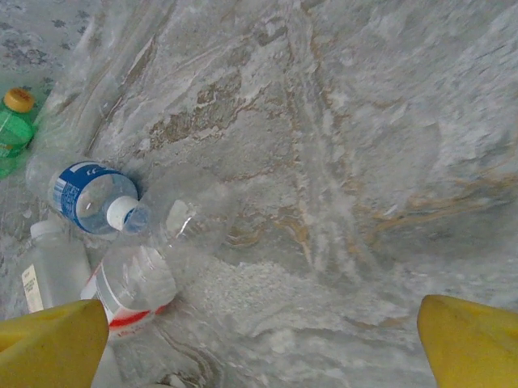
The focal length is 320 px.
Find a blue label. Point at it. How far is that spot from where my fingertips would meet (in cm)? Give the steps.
Where the fingertips would meet: at (263, 313), depth ≈ 9.3 cm
Blue label: at (73, 181), depth ≈ 28.3 cm
Ahead = object depth - fingertip depth = 28.3 - 9.3 = 19.0 cm
Right of the fingertips ≈ -17.0 cm
Down from the fingertips ≈ -4.7 cm
Straight-line distance = sqrt(ahead^2 + right^2 + down^2) = sqrt(19.0^2 + (-17.0)^2 + (-4.7)^2) = 25.9 cm
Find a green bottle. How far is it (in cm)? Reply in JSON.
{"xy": [17, 128], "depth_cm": 43.3}
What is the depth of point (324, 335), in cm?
21.5
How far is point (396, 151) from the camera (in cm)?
19.1
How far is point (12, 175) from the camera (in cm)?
50.3
